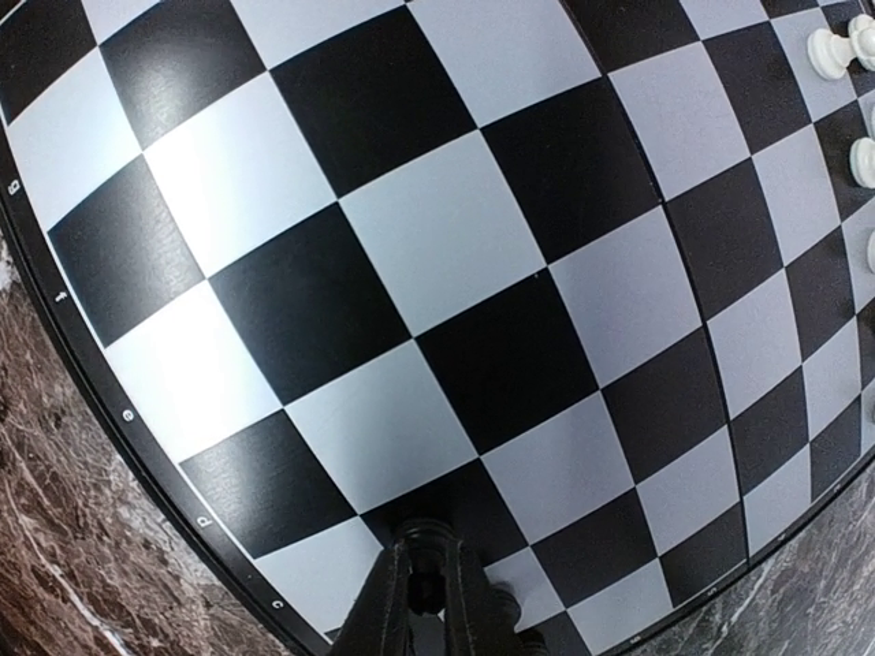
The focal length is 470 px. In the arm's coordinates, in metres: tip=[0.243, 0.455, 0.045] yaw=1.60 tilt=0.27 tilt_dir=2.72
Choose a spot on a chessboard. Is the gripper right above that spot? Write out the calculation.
Chessboard: at (509, 269)
Where the gripper would land: (422, 545)
Error right in the picture ≈ 0.019 m
Error up in the picture ≈ 0.062 m
Picture right, in the arm's axes = (cos(yaw), sin(yaw)) = (cos(1.60), sin(1.60)) = (-0.029, 1.000)
Picture up, in the arm's axes = (-sin(yaw), cos(yaw)) = (-1.000, -0.029)
Move = error right × picture right + error up × picture up = 0.019 × (-0.029, 1.000) + 0.062 × (-1.000, -0.029) = (-0.063, 0.017) m
New position = tip + move = (0.243, 0.455) + (-0.063, 0.017) = (0.180, 0.472) m
Length of the move = √((-0.063)² + 0.017²) = 0.065 m
Lined up (within 0.02 m)? 0.065 ≥ 0.02, so no
